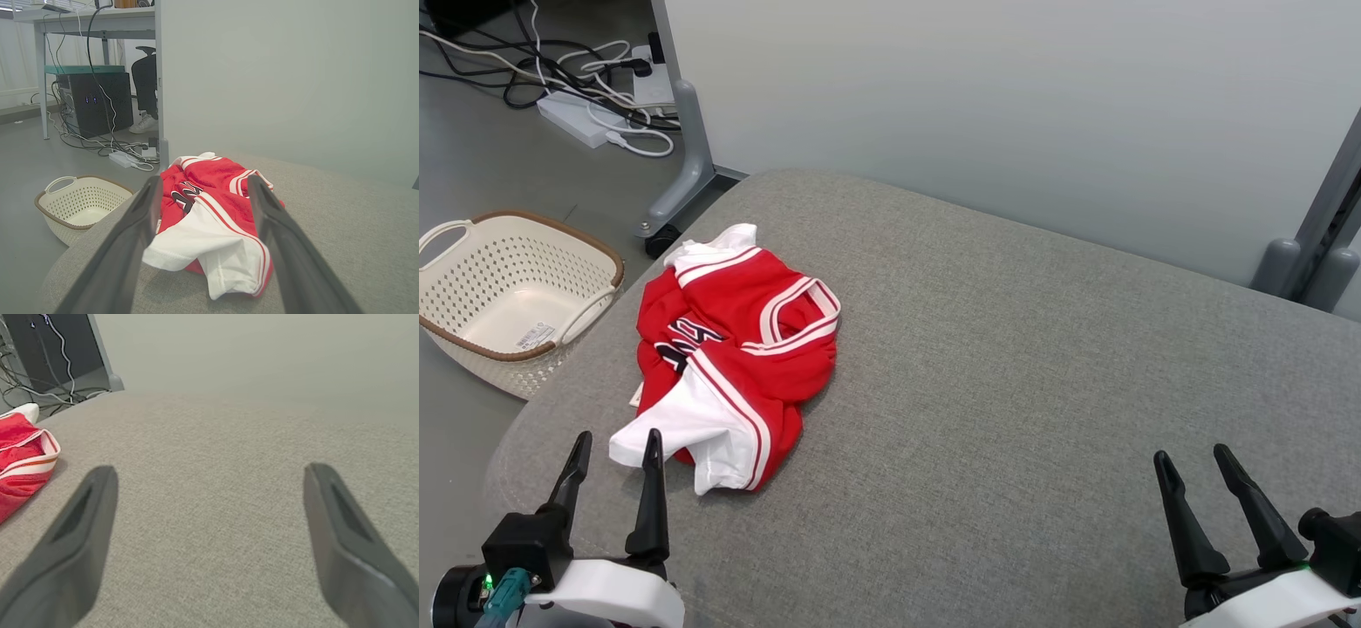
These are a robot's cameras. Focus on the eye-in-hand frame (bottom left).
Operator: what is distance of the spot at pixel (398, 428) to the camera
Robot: 39.3 centimeters
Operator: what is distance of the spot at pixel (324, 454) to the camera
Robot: 37.3 centimeters
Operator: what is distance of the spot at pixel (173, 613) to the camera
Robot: 26.1 centimeters
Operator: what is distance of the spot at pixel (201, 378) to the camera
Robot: 90.9 centimeters
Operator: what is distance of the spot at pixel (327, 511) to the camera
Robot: 9.3 centimeters
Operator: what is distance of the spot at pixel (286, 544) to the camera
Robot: 28.8 centimeters
